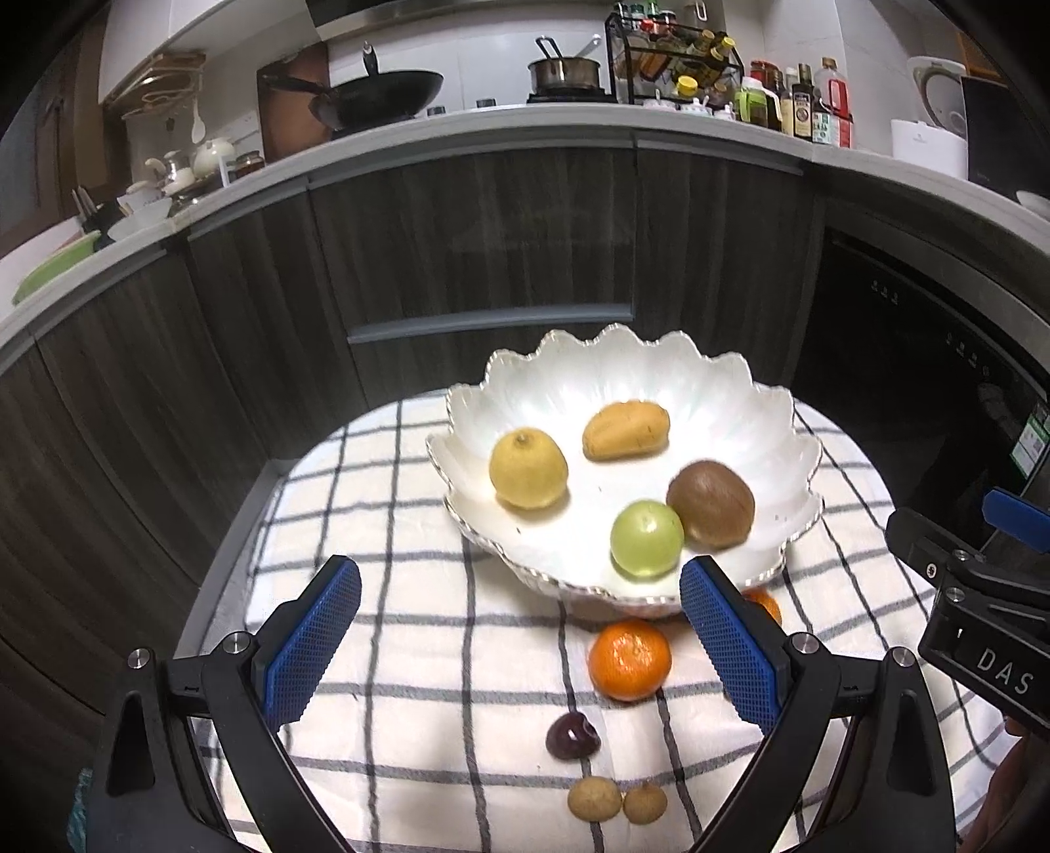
Input: Tell me: the small round tan fruit @ (526, 463) or the tangerine @ (629, 661), which is nearer the camera?
A: the small round tan fruit
B: the tangerine
Output: B: the tangerine
Input: Is the small round tan fruit @ (526, 463) more than 90 mm in width?
A: Yes
B: No
Output: B: No
Input: How far off is the white bowl @ (727, 418) from whoever took this picture?
A: 329 mm
B: 618 mm
Output: A: 329 mm
